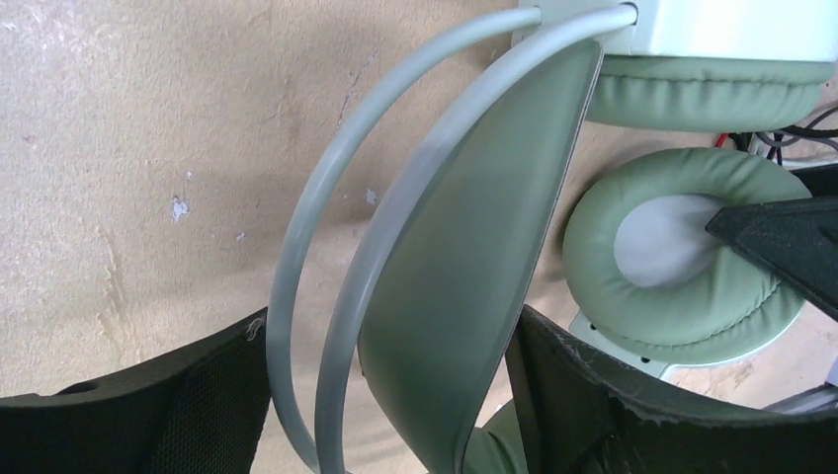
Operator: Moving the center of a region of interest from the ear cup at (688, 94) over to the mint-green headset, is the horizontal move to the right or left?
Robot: Left.
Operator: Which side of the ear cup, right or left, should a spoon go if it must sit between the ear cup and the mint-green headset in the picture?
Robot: Left.
